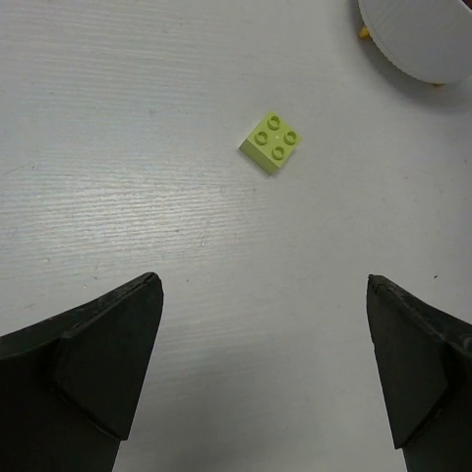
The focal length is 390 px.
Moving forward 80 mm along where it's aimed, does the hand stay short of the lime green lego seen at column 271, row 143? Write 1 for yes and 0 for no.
1
